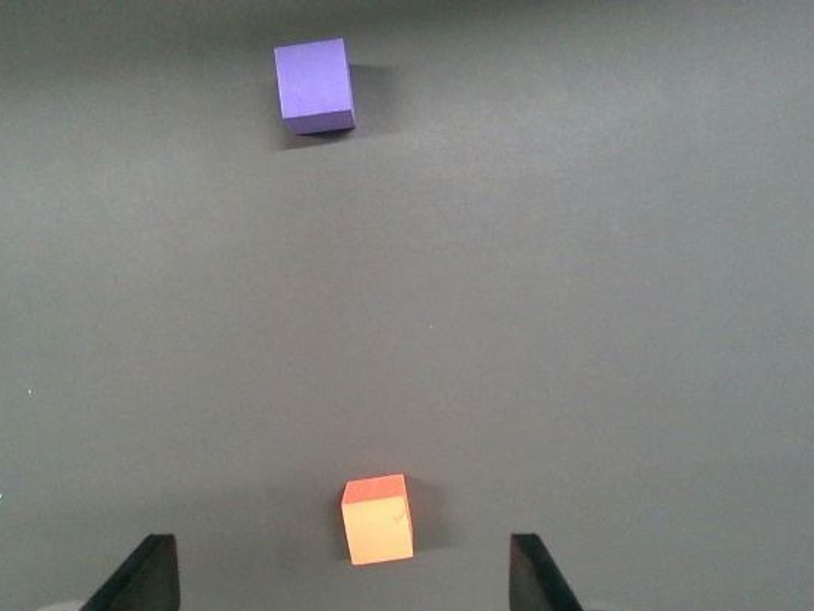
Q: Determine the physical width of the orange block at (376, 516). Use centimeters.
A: About 6.4cm.
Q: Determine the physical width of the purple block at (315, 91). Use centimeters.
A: About 6.2cm.
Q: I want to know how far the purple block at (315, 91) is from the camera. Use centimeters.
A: About 49.2cm.
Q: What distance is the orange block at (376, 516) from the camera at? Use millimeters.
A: About 545mm.
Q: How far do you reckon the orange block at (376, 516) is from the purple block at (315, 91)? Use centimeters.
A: About 39.3cm.
